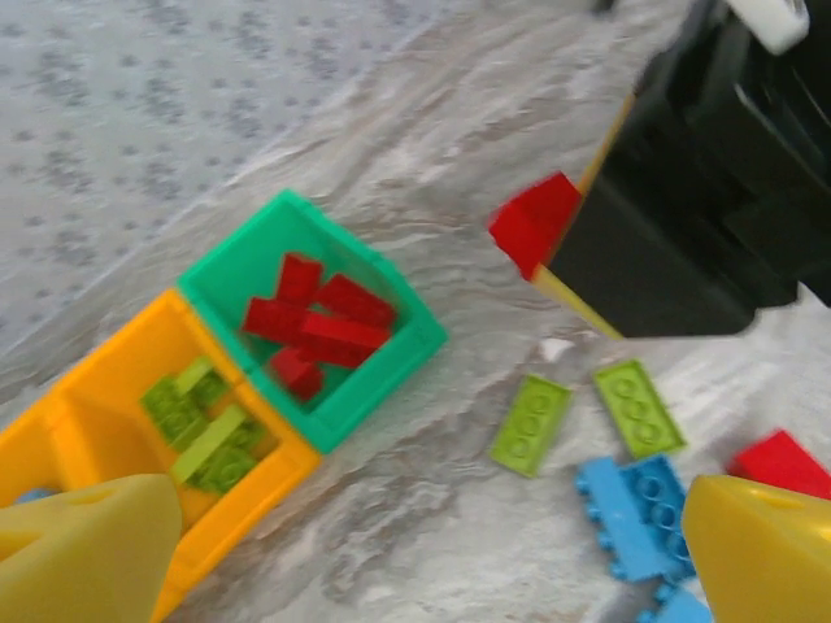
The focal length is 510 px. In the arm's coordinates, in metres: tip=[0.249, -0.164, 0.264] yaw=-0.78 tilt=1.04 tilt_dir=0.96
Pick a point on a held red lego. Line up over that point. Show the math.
Held red lego: at (535, 221)
Going straight down, the gripper lands at: (549, 596)
Offset right in the picture ~ 0.026 m (measured parallel to the ground, though from here the point appears left of the landing spot)
Offset up in the picture ~ 0.105 m
Picture right, in the arm's axes = (cos(yaw), sin(yaw)) = (cos(-0.78), sin(-0.78)) = (0.711, -0.703)
Picture up, in the arm's axes = (-sin(yaw), cos(yaw)) = (0.703, 0.711)
Move = offset right * picture right + offset up * picture up = 0.026 * (0.711, -0.703) + 0.105 * (0.703, 0.711) = (0.092, 0.056) m
Goal = tip + move = (0.249, -0.164) + (0.092, 0.056) = (0.341, -0.108) m
Length of the move = sqrt(0.092**2 + 0.056**2) = 0.108 m
Lined up already (within 0.02 m)? 0.108 >= 0.02, so no
